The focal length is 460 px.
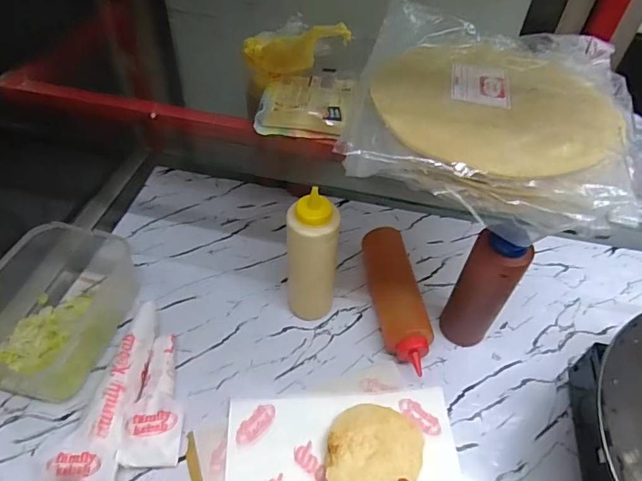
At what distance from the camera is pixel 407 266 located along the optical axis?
0.615m

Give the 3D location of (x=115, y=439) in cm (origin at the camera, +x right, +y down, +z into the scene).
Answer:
(-21.2, 20.5, 46.8)

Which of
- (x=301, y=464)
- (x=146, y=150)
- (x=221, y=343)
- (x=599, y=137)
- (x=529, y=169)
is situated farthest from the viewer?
(x=146, y=150)

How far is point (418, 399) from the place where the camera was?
52.8cm

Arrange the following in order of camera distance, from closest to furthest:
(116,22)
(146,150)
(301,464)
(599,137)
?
(599,137) < (301,464) < (116,22) < (146,150)

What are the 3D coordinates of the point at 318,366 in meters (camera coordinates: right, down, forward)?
(-0.003, 0.155, 0.559)

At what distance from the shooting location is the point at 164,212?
71.5 cm

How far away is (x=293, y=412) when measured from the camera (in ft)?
1.702

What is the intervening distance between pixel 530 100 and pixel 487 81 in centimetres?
4.5

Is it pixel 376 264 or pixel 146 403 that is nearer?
pixel 146 403

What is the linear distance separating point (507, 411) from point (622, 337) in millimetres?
156

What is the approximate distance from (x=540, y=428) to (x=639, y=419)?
0.140 m

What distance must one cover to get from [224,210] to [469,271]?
400 millimetres

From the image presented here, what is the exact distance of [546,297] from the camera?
0.634 m

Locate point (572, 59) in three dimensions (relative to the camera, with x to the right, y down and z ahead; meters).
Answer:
(0.264, -0.190, 0.478)

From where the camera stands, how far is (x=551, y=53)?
18.97 inches

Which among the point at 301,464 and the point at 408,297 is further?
the point at 408,297

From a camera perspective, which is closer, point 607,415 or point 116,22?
point 607,415

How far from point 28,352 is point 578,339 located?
0.681m

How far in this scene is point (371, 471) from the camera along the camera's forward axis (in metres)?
0.458

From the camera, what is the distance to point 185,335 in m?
0.575

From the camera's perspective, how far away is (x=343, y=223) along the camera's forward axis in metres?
0.713

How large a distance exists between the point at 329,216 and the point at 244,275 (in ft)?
0.715
